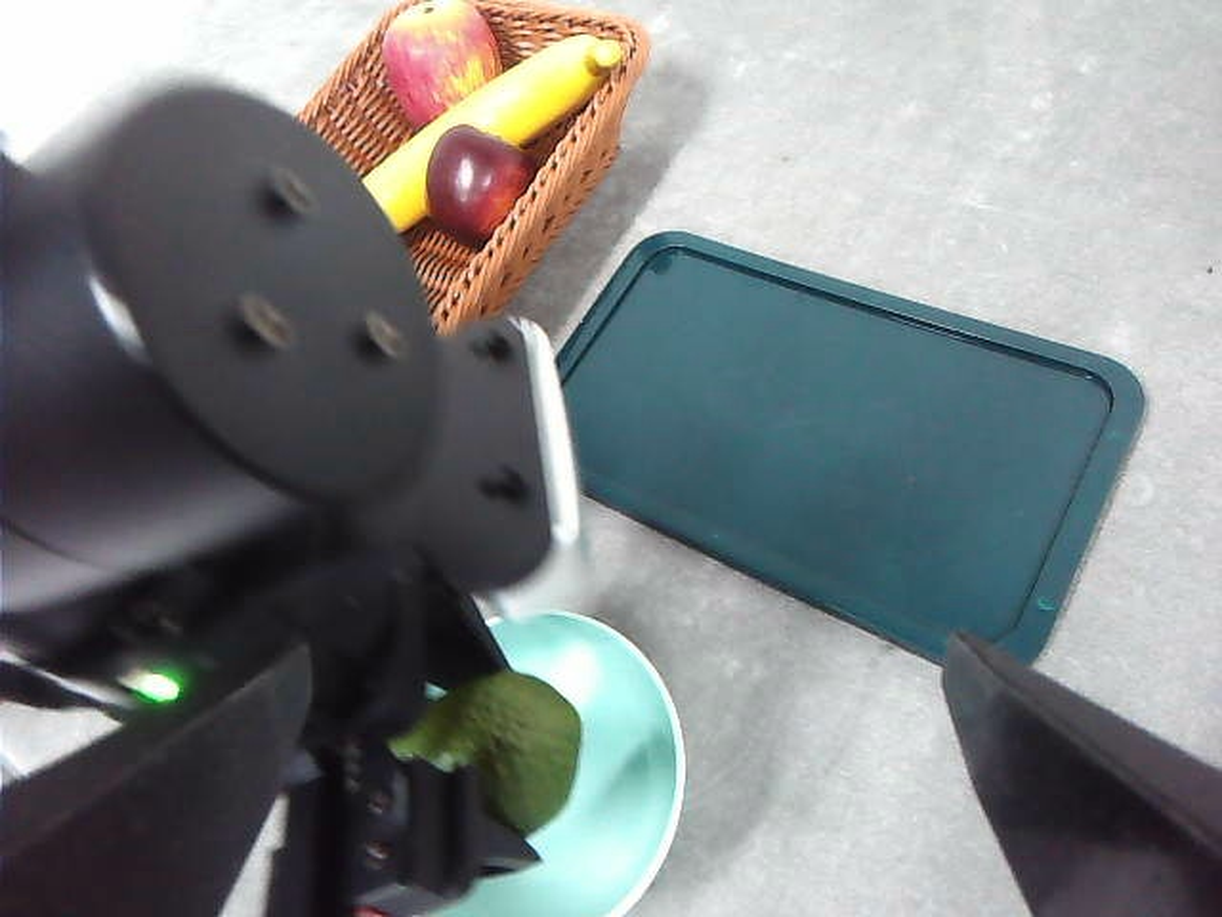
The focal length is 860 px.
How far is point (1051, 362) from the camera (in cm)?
40.1
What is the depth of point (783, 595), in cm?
38.3
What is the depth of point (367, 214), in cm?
13.5
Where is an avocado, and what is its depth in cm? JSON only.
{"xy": [506, 742], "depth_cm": 23.8}
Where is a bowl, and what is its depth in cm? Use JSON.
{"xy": [640, 767], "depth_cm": 34.0}
